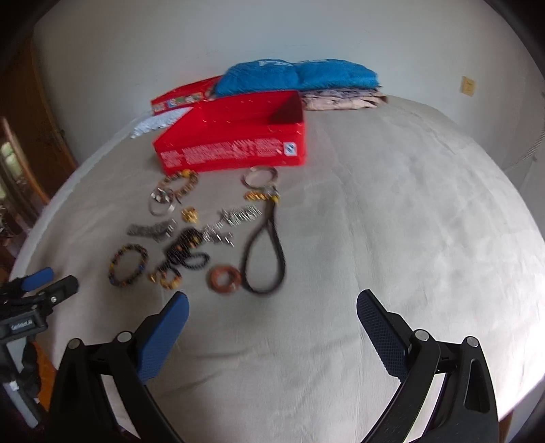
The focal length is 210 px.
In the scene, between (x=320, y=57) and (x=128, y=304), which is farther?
(x=320, y=57)

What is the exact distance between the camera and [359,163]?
29.9 centimetres

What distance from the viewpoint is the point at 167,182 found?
31.9cm

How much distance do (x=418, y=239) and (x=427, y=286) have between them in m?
0.059

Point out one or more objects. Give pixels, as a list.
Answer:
- brown ring pendant (225, 278)

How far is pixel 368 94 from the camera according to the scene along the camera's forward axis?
18.01 inches

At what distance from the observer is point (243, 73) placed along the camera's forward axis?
1.612ft

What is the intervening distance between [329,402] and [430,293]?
0.142 metres

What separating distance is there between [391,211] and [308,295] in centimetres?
15.2

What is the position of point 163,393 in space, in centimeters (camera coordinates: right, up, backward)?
(-9.6, -14.1, -12.4)

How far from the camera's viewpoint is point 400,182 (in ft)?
0.867

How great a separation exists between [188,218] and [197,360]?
170mm

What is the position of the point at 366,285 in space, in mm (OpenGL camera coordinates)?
(88, -49, -178)

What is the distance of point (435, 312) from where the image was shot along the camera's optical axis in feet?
0.480

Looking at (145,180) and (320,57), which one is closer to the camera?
(145,180)

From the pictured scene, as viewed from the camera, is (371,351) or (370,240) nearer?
(371,351)

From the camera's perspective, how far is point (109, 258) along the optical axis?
0.746ft

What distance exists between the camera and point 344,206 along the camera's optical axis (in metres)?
0.243
